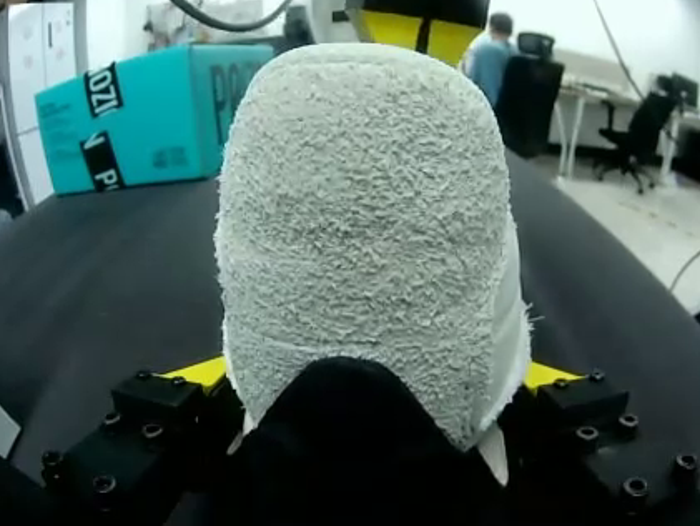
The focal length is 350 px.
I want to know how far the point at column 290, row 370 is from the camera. 6.9 centimetres
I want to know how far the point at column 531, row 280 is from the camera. 19.7 centimetres
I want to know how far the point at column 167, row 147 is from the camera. 35.2 centimetres
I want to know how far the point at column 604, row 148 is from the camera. 273.8 centimetres
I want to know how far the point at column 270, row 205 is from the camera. 6.4 centimetres
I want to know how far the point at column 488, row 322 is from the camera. 6.8 centimetres
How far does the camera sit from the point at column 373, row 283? 6.5 centimetres
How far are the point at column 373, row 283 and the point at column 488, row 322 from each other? 2.6 centimetres
